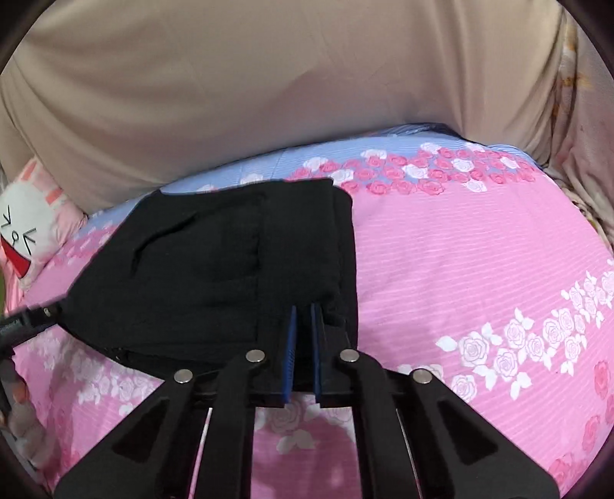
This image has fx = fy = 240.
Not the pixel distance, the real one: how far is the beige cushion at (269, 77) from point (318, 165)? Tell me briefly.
Straight line: 0.155 m.
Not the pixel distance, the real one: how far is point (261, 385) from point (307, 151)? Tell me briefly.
Straight line: 0.384 m.
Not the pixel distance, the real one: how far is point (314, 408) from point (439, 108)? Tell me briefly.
Straight line: 0.453 m.
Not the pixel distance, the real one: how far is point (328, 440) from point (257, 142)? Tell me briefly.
Straight line: 0.414 m.
